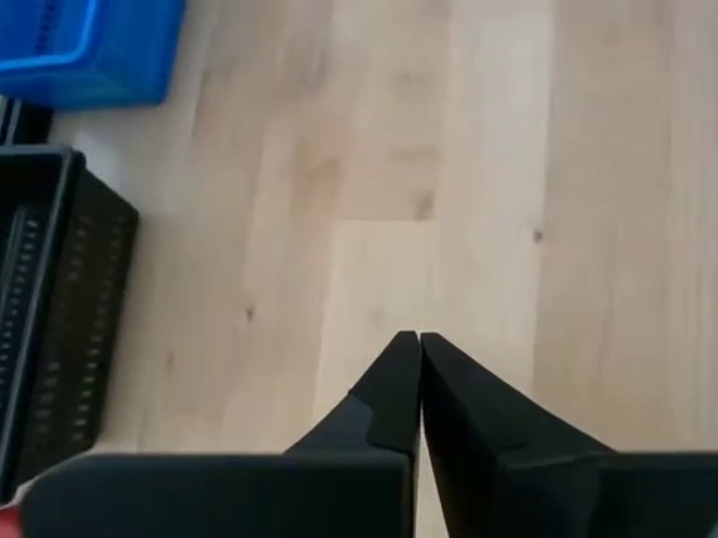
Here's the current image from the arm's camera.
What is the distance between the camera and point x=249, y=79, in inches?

The depth is 10.6 inches.

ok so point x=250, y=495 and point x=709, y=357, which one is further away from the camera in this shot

I think point x=709, y=357.

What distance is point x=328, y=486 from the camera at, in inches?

Approximately 1.4 inches.

